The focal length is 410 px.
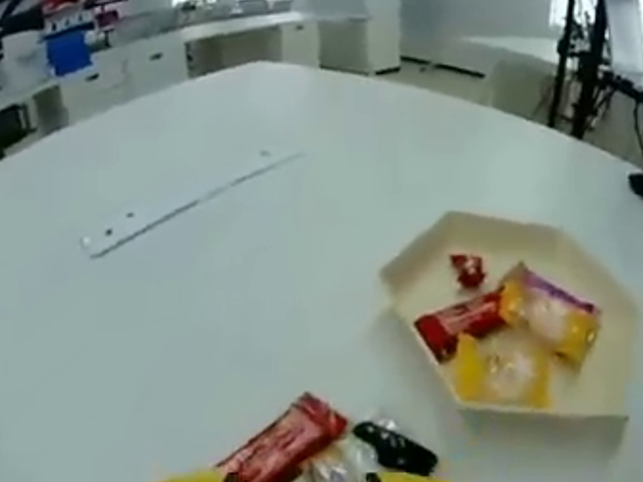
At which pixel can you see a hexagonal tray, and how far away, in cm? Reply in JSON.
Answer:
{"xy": [514, 332], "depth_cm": 25.4}

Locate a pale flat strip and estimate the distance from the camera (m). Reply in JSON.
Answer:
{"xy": [186, 202], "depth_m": 0.430}

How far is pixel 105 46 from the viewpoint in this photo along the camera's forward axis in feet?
12.479

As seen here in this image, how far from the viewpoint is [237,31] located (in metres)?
2.432

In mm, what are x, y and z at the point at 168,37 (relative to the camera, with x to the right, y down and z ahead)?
(-1038, -1478, 2446)

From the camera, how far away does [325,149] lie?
53.4cm

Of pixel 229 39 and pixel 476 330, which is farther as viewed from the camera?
pixel 229 39

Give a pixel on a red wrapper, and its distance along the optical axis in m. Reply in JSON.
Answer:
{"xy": [285, 442], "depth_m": 0.192}

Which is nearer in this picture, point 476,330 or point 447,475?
point 447,475

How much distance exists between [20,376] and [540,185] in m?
0.592

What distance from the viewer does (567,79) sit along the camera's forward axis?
141.2 cm

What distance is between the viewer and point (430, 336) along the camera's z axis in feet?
0.827

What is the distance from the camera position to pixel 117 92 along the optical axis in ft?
6.382

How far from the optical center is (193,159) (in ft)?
1.738

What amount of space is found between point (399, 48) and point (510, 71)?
2645mm

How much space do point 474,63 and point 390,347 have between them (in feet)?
15.768

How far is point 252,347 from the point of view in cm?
26.4

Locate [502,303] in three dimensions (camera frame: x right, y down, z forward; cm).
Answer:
(12.5, 4.0, 25.4)

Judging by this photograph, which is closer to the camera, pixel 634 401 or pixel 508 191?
pixel 634 401

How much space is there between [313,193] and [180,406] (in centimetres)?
27.3

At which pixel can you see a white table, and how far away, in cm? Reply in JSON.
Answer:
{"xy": [18, 385], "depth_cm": 22.9}
